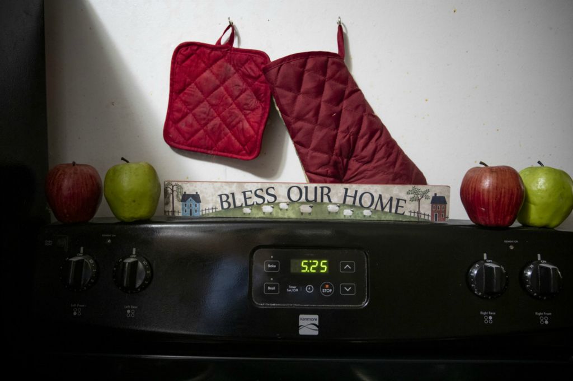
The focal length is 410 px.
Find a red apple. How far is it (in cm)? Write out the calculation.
Pixel: (492, 195)
Edges: (463, 176), (517, 212)
Span in pixels = √((517 − 463)² + (212 − 176)²) = 65 px
Physical span ≈ 8.6 cm
Depth = focal length × physical span / span in pixels = 410 × 8.6 / 65 = 54.2 cm
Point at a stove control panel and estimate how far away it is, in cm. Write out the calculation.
Pixel: (309, 278)
Edges: (252, 277), (366, 279)
Span in pixels = √((366 − 252)² + (279 − 277)²) = 114 px
Physical span ≈ 14.3 cm
Depth = focal length × physical span / span in pixels = 410 × 14.3 / 114 = 51.4 cm
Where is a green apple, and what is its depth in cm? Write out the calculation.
Pixel: (132, 190)
Edges: (125, 159), (137, 219)
Span in pixels = √((137 − 125)² + (219 − 159)²) = 61 px
Physical span ≈ 8.7 cm
Depth = focal length × physical span / span in pixels = 410 × 8.7 / 61 = 58.5 cm
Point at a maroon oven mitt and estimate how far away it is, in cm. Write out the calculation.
Pixel: (335, 121)
Edges: (280, 58), (386, 182)
Span in pixels = √((386 − 280)² + (182 − 58)²) = 163 px
Physical span ≈ 28.6 cm
Depth = focal length × physical span / span in pixels = 410 × 28.6 / 163 = 71.9 cm
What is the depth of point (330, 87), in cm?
72.6
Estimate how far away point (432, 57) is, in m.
0.774
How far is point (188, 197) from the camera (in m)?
0.576
